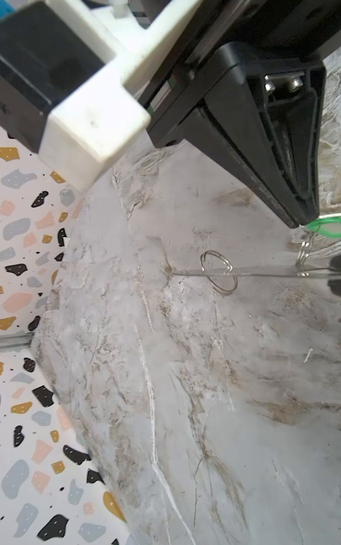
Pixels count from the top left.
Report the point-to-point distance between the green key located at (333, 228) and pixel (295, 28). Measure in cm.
10.0

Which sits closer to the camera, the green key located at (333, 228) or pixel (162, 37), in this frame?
pixel (162, 37)

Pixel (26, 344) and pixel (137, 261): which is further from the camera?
pixel (26, 344)

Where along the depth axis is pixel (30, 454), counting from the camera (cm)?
54.0

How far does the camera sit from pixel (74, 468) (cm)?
54.6

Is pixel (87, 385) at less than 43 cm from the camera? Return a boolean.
False

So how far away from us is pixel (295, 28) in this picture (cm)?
12.1

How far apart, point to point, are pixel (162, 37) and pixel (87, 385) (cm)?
56.3

